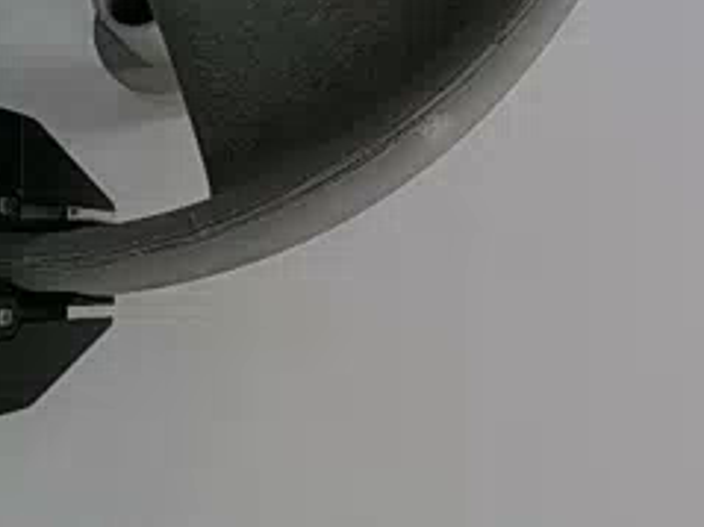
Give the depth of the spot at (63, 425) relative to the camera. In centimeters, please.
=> 38.7 cm.
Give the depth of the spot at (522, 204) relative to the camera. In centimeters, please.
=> 39.7 cm.
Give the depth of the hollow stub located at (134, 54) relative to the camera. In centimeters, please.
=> 29.9 cm.
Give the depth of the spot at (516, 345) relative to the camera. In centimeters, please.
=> 39.3 cm.
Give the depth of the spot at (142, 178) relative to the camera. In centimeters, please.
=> 39.4 cm.
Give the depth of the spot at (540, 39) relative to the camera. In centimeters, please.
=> 12.8 cm.
